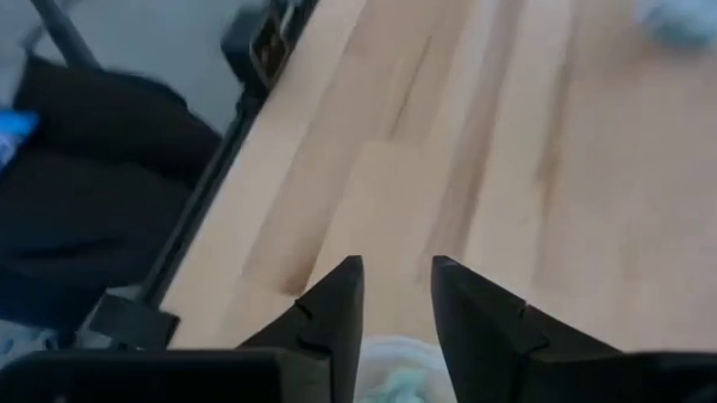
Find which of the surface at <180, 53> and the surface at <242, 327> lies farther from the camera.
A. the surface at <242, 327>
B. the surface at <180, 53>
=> B. the surface at <180, 53>
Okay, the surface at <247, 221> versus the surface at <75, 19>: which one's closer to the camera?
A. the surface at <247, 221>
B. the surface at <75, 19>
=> A. the surface at <247, 221>
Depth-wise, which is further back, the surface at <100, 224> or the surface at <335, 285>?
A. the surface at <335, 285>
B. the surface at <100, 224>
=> B. the surface at <100, 224>
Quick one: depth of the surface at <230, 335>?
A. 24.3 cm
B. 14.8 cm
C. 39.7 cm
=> A. 24.3 cm
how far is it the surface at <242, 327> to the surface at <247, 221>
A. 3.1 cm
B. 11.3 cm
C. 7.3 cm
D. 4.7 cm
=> C. 7.3 cm
